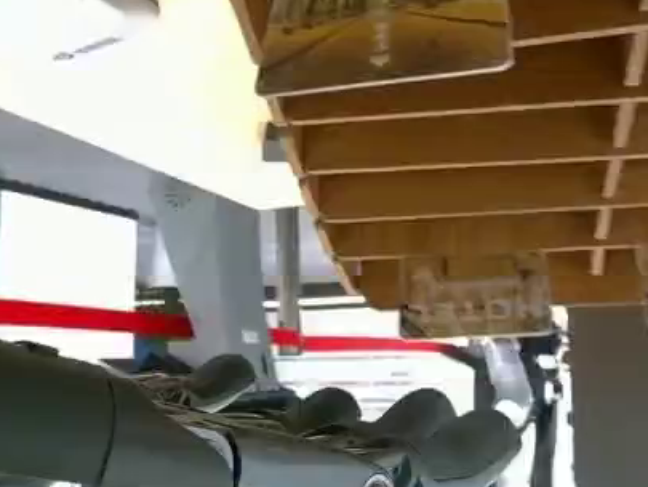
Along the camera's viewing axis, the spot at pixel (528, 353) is two hundred centimetres out.
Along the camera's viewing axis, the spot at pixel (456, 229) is twenty-six centimetres out.
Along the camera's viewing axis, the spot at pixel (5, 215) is three hundred thirty-eight centimetres out.
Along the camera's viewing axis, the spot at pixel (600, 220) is twenty-four centimetres out.
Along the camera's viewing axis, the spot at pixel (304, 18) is sixteen centimetres out.
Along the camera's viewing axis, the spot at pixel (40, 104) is forty-two centimetres out.
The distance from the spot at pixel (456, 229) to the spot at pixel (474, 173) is three centimetres.
